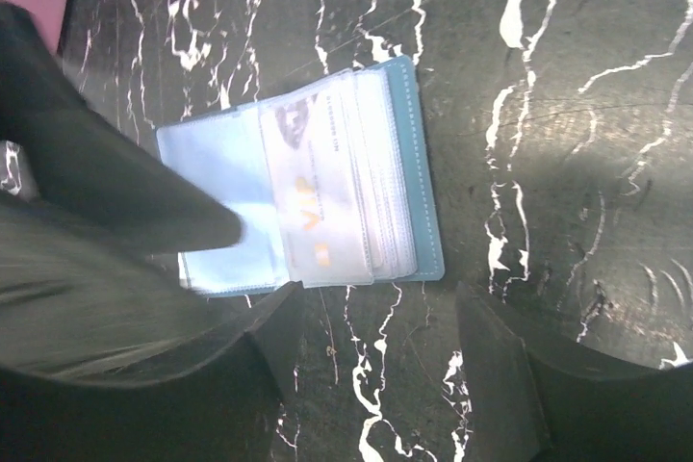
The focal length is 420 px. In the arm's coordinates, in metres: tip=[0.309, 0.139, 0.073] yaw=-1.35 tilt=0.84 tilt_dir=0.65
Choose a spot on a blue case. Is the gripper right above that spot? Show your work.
Blue case: at (212, 149)
Where the gripper would land: (423, 263)
Error right in the image ≈ -0.120 m
Error up in the image ≈ 0.056 m
Image right, in the arm's axes = (cos(yaw), sin(yaw)) = (cos(-1.35), sin(-1.35)) = (0.219, -0.976)
Image up, in the arm's axes = (-sin(yaw), cos(yaw)) = (0.976, 0.219)
Move = error right × image right + error up × image up = -0.120 × (0.219, -0.976) + 0.056 × (0.976, 0.219) = (0.028, 0.129) m
Target = tip + move = (0.309, 0.139) + (0.028, 0.129) = (0.337, 0.268) m
Length of the move = √(0.028² + 0.129²) = 0.132 m
Lined up (within 0.02 m)? 0.132 ≥ 0.02, so no
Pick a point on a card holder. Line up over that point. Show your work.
Card holder: at (368, 241)
Where the gripper would land: (423, 263)
Error right in the image ≈ -0.023 m
Error up in the image ≈ 0.010 m
Image right, in the arm's axes = (cos(yaw), sin(yaw)) = (cos(-1.35), sin(-1.35)) = (0.219, -0.976)
Image up, in the arm's axes = (-sin(yaw), cos(yaw)) = (0.976, 0.219)
Move = error right × image right + error up × image up = -0.023 × (0.219, -0.976) + 0.010 × (0.976, 0.219) = (0.005, 0.025) m
Target = tip + move = (0.309, 0.139) + (0.005, 0.025) = (0.314, 0.164) m
Length of the move = √(0.005² + 0.025²) = 0.025 m
Lined up before moving (within 0.02 m)? 0.025 ≥ 0.02, so no
